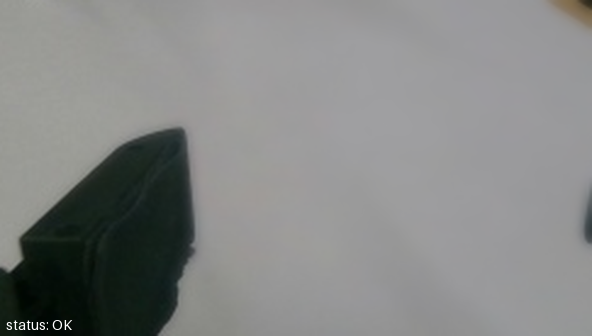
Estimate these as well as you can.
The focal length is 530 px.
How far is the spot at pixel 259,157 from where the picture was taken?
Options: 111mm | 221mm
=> 221mm
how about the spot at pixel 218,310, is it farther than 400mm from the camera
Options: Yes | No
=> No
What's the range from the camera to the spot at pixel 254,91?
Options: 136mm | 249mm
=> 249mm
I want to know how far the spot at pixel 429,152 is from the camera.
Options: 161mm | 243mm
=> 243mm
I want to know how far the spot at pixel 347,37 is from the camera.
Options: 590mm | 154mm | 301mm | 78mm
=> 301mm
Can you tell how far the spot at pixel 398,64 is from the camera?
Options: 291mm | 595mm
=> 291mm
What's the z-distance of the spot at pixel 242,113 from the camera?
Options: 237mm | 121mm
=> 237mm
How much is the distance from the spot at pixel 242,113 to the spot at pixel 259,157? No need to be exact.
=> 27mm
